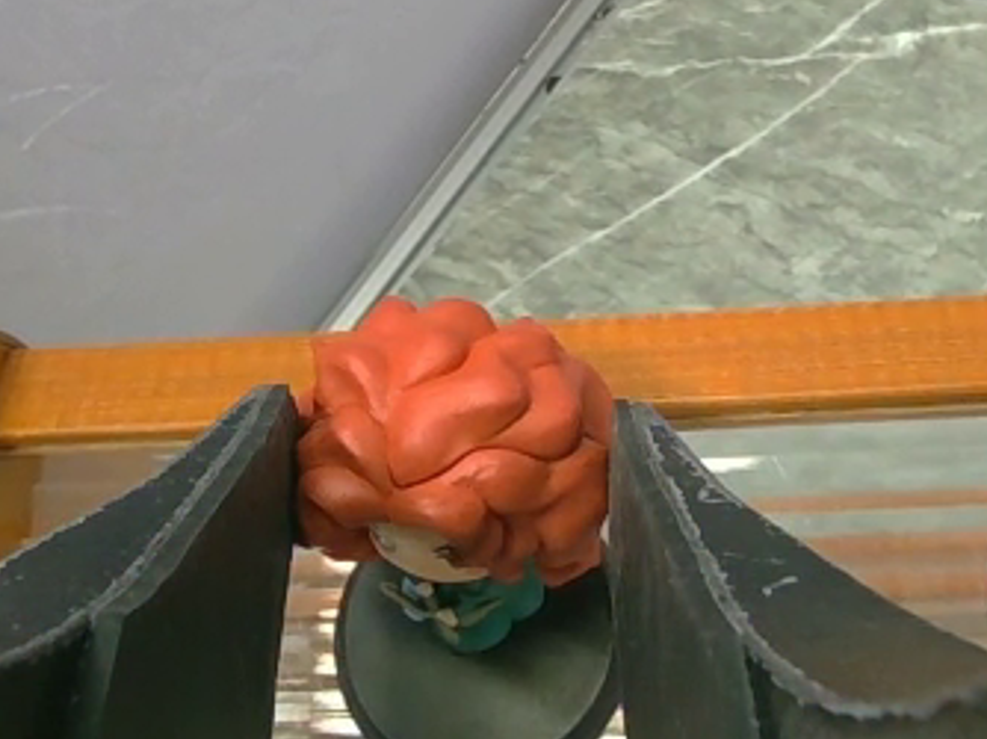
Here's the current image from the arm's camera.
Input: Fingertips: closer than 0.04 metres to the red-haired doll?
Options: No | Yes
Output: Yes
